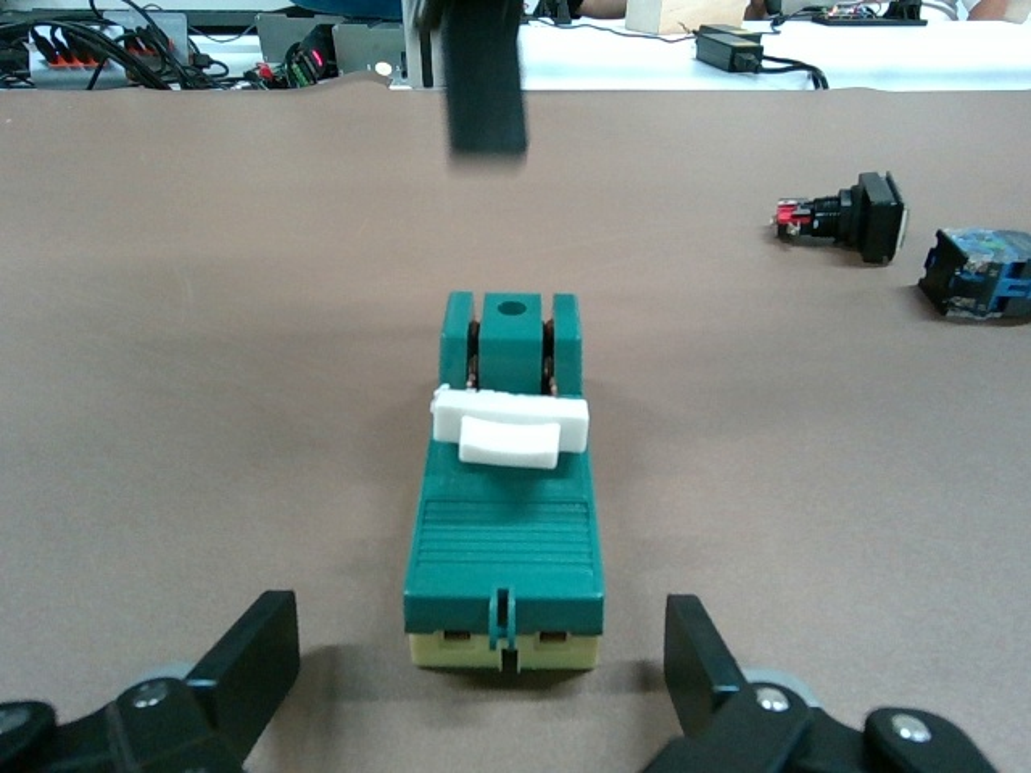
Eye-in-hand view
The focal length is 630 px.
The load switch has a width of 4.2cm.
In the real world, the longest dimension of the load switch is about 10.7cm.
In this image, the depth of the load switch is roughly 15.4cm.
